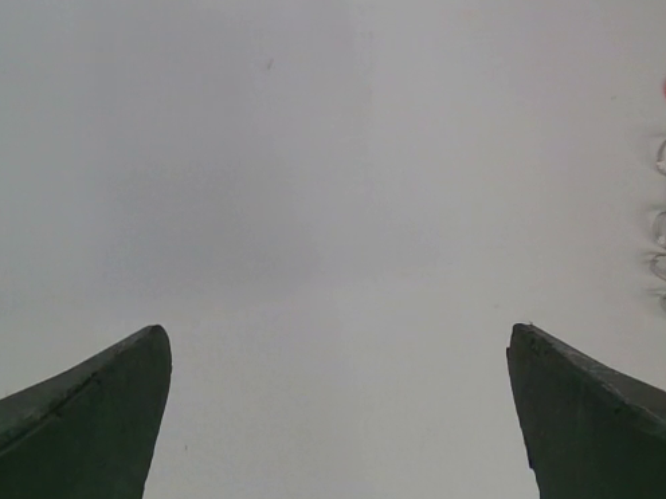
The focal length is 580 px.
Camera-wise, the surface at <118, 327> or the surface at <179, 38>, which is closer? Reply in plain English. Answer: Of the two, the surface at <118, 327> and the surface at <179, 38>, the one nearest the camera is the surface at <118, 327>.
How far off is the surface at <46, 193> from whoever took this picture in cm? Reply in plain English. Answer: The depth of the surface at <46, 193> is 31.7 cm.
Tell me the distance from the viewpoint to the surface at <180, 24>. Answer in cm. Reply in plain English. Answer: The surface at <180, 24> sits 35.1 cm from the camera.
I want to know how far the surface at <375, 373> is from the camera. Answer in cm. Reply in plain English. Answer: Relative to the camera, the surface at <375, 373> sits at a depth of 29.5 cm.
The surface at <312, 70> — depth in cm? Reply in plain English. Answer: The depth of the surface at <312, 70> is 34.5 cm.
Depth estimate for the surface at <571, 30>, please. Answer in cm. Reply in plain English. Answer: In this image, the depth of the surface at <571, 30> is roughly 36.0 cm.
